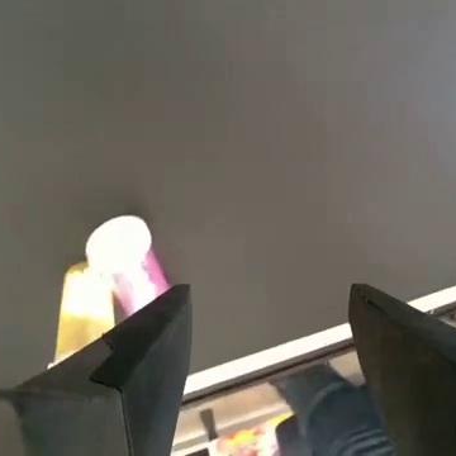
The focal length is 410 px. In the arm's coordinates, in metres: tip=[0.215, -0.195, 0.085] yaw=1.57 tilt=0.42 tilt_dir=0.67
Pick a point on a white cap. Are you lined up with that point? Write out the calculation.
White cap: pixel (119, 241)
Spot straight below the gripper: (199, 159)
Error right in the picture ~ -0.039 m
Error up in the picture ~ -0.029 m
Picture right, in the arm's axes = (cos(yaw), sin(yaw)) = (cos(1.57), sin(1.57)) = (0.001, 1.000)
Picture up, in the arm's axes = (-sin(yaw), cos(yaw)) = (-1.000, 0.001)
Move = error right * picture right + error up * picture up = -0.039 * (0.001, 1.000) + (-0.029) * (-1.000, 0.001) = (0.029, -0.039) m
Goal = tip + move = (0.215, -0.195) + (0.029, -0.039) = (0.244, -0.234) m
Distance to move = sqrt(0.029**2 + (-0.039)**2) = 0.049 m
Lined up (within 0.02 m)? 0.049 >= 0.02, so no
